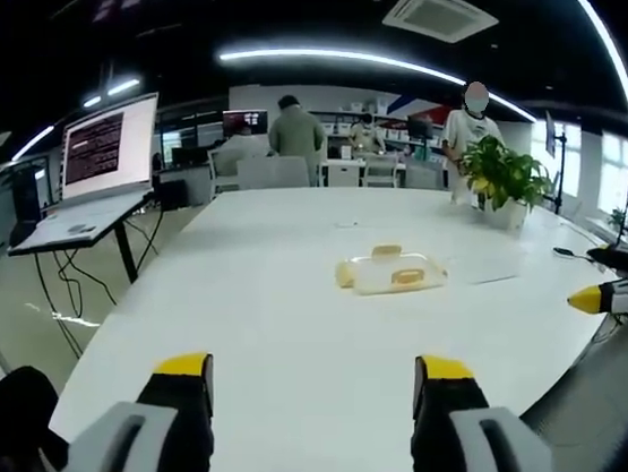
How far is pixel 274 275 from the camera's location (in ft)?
1.351

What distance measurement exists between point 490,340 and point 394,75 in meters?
6.044

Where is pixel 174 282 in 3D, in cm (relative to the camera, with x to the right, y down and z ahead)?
(-25.7, 8.3, 38.1)

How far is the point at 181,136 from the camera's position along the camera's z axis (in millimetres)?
4438

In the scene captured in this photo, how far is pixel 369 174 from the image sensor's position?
3.166 m

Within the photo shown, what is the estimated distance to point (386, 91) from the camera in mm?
5108

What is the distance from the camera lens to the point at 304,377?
0.216 meters

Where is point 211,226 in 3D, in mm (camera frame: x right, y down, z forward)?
(-307, -29, 667)

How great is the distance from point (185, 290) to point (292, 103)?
259.0cm

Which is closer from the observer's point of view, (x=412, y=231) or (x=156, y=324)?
(x=156, y=324)

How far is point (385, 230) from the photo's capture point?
626mm

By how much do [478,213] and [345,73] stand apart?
5.446 metres

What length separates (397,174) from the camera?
10.434ft

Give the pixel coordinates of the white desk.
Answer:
[297, 306]

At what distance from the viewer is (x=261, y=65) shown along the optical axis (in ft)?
13.909

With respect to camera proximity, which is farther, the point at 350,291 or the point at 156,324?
the point at 350,291

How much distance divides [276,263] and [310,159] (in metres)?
2.276

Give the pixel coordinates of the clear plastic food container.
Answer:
(393, 271)

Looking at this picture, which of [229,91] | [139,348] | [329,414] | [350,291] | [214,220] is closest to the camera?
[329,414]
